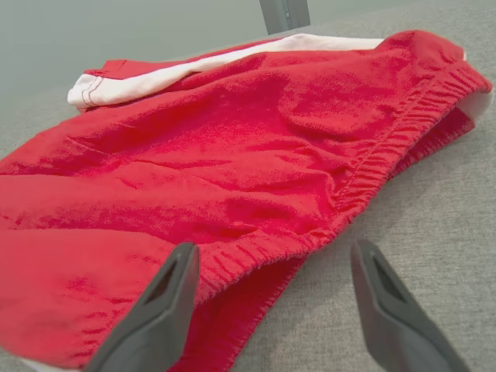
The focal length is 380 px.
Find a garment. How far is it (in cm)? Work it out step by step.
Location: (199, 178)
Endpoints: (4, 349), (310, 34)
Apparent span = sqrt((310 - 4)^2 + (349 - 34)^2) = 439 px
Real span: about 24.4 cm
Distance = focal length * real span / apparent span = 380 * 24.4 / 439 = 21.1 cm
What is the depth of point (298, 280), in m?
0.159
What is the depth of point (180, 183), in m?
0.196
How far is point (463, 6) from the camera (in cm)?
28.9
